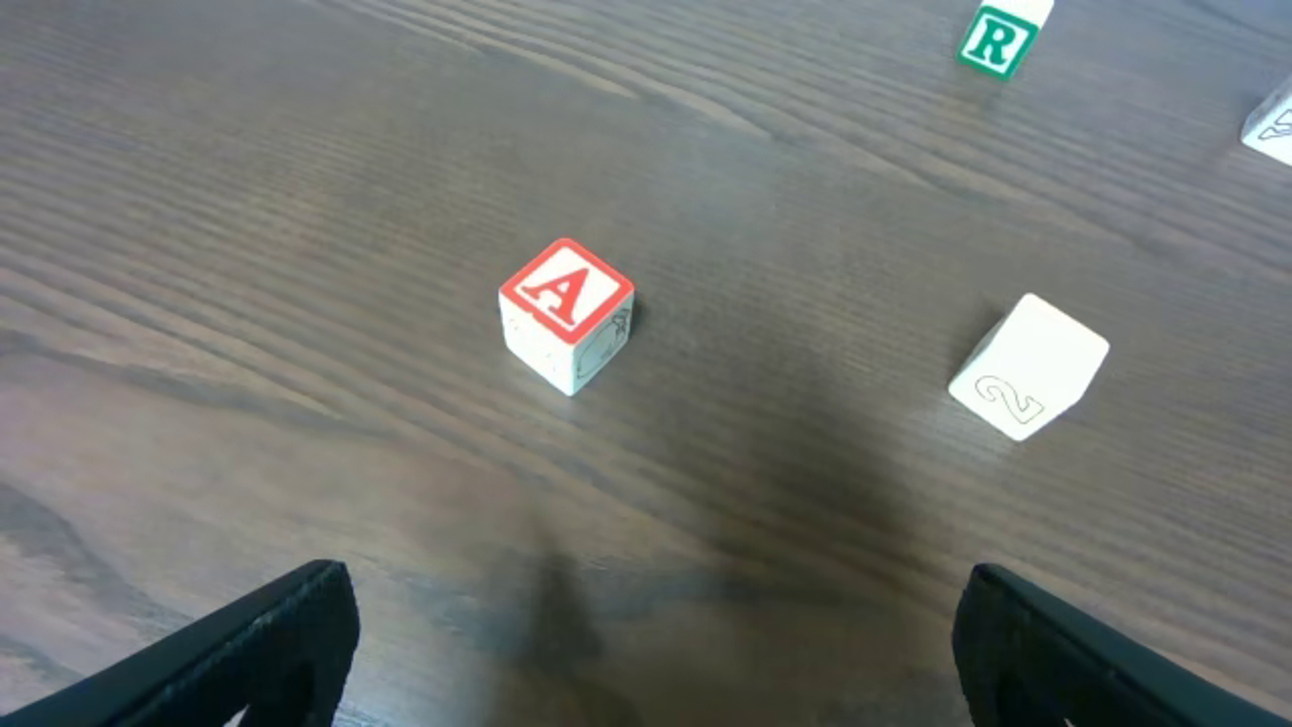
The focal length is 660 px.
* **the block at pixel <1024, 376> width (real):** 3.1 centimetres
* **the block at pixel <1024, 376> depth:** 20.2 centimetres
